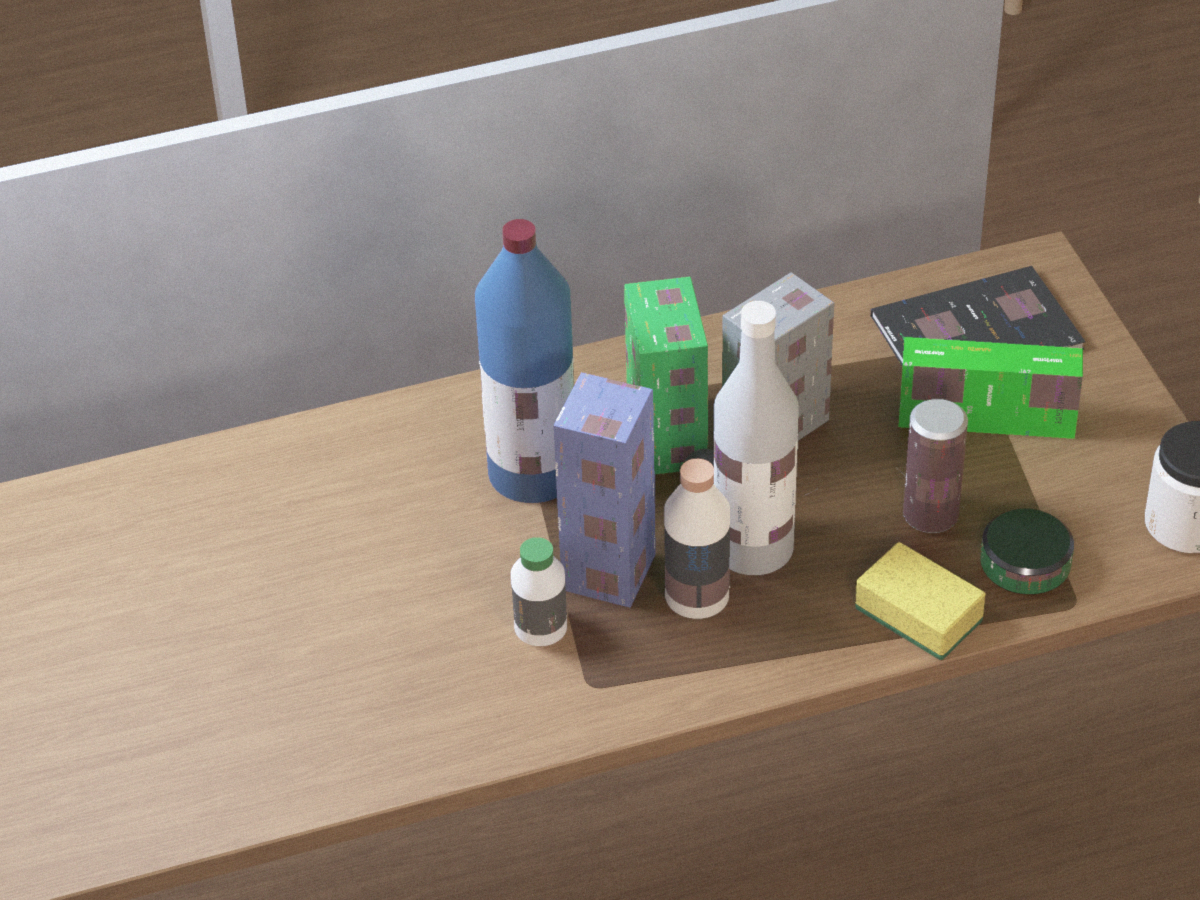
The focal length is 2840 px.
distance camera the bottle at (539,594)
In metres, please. roughly 2.56 m
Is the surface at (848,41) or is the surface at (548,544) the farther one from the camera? the surface at (848,41)
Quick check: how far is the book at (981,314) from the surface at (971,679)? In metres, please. roughly 0.81 m
